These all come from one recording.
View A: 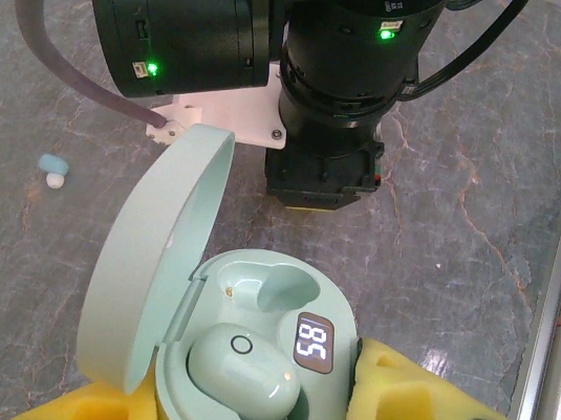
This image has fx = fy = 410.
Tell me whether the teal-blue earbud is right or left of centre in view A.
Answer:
left
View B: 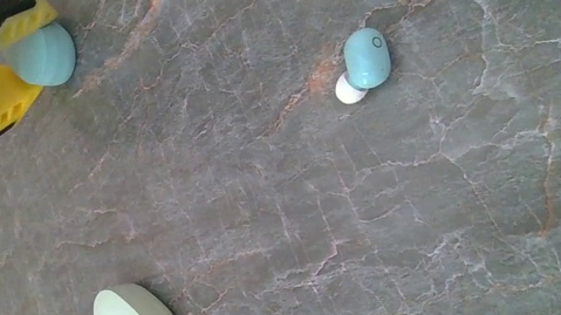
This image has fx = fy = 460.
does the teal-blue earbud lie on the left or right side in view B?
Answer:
right
